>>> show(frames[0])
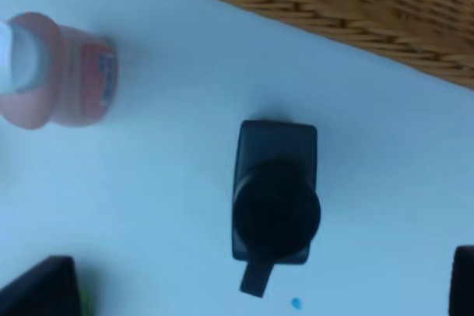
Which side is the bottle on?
Left

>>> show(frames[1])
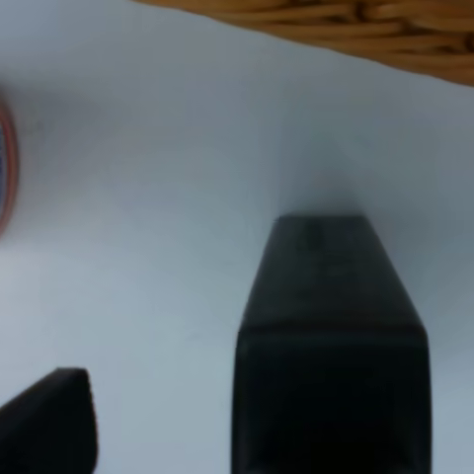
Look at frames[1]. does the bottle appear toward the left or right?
Right

